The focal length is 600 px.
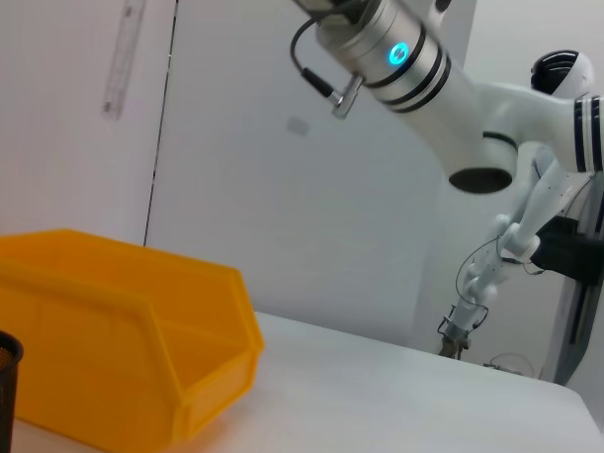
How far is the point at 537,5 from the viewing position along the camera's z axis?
2.205 meters

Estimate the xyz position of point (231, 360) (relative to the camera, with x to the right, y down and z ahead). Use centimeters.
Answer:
(-5.4, 10.3, 46.5)

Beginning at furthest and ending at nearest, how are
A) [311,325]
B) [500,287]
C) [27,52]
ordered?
[500,287] → [311,325] → [27,52]

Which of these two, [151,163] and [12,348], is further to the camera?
[151,163]

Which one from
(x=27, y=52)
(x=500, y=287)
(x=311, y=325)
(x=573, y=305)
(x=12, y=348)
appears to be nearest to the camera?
(x=12, y=348)

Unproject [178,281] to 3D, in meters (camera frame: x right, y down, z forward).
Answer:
(-0.108, 0.048, 0.526)

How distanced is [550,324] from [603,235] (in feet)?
1.351

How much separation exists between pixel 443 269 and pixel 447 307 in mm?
145

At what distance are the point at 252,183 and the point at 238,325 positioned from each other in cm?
37.9

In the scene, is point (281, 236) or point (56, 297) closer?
point (56, 297)

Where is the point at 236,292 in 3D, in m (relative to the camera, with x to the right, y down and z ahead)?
(-0.055, 0.056, 0.511)

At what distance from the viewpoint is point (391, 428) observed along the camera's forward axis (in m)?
0.544

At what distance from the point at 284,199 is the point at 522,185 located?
1.519m

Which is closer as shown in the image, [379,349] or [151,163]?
[379,349]

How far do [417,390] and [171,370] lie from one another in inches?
13.38

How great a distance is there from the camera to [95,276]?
1.811ft

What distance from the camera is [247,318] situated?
0.510m

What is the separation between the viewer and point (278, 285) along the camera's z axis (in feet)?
2.830

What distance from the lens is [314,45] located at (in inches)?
32.54

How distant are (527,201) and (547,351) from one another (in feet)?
1.769

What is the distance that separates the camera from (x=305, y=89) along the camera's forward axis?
0.832 meters

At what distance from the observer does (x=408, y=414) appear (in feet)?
1.902

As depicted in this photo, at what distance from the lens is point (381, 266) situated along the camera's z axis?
833mm
